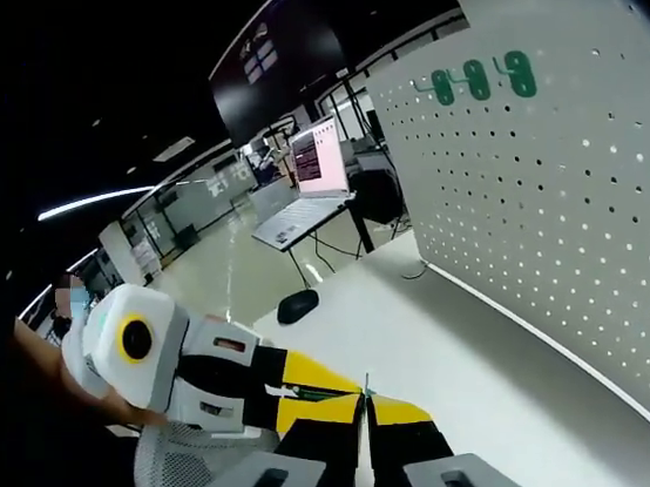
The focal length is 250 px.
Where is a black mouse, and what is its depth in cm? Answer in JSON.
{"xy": [304, 301], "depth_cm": 50.7}
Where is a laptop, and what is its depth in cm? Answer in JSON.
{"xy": [323, 189], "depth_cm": 75.1}
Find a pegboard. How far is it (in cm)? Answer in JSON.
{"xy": [539, 146], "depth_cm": 15.6}
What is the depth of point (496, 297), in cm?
33.3
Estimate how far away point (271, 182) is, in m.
4.06
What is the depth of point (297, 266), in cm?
262.6
